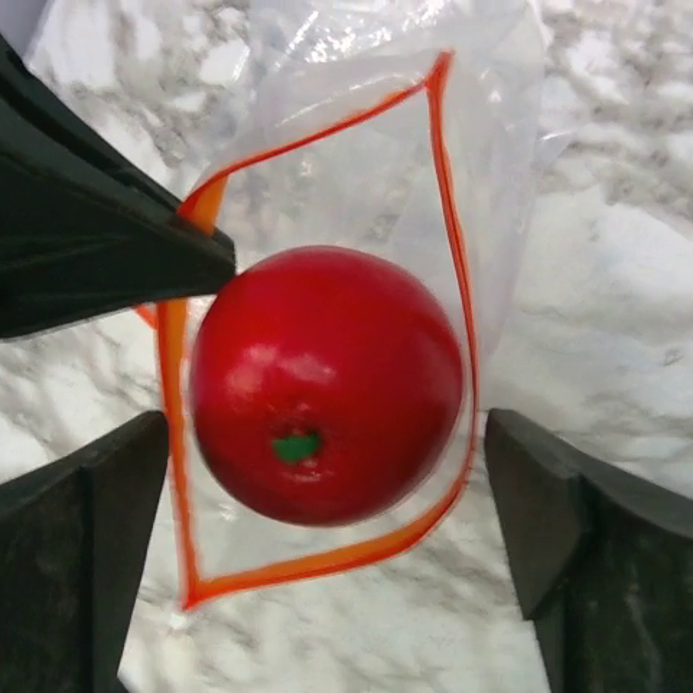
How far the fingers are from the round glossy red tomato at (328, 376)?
19 millimeters.

